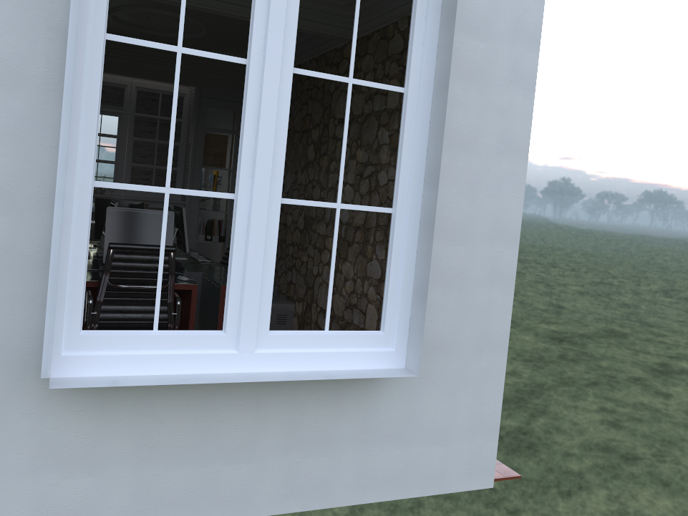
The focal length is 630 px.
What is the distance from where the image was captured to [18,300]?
7.82 feet

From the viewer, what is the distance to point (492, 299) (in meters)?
3.30

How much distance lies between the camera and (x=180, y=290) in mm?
4890

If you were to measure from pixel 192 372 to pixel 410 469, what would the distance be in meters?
1.29

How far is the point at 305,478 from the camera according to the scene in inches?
117

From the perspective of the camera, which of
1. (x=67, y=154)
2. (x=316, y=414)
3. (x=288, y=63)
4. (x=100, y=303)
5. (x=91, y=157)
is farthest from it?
(x=100, y=303)

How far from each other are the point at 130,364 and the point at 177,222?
3.61m

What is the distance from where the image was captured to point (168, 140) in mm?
8153

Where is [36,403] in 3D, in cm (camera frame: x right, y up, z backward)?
(-118, -56, -246)

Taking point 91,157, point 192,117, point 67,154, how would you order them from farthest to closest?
1. point 192,117
2. point 91,157
3. point 67,154

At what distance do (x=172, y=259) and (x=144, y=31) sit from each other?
3.47m

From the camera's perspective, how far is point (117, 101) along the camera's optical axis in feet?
25.7

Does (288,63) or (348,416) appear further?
(348,416)

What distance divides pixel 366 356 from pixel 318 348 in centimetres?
23

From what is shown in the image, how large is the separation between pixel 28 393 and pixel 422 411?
1781mm

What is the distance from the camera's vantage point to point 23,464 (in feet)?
8.09

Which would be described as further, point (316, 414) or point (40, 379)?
point (316, 414)

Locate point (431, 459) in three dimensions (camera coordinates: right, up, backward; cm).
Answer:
(44, -101, -326)

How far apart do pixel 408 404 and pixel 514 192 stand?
1204 mm

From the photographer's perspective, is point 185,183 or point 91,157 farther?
point 185,183

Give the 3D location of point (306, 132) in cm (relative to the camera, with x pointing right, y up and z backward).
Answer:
(-37, 123, -619)

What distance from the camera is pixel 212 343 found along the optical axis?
8.49 feet

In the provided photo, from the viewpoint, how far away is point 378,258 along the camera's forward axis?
15.4 ft
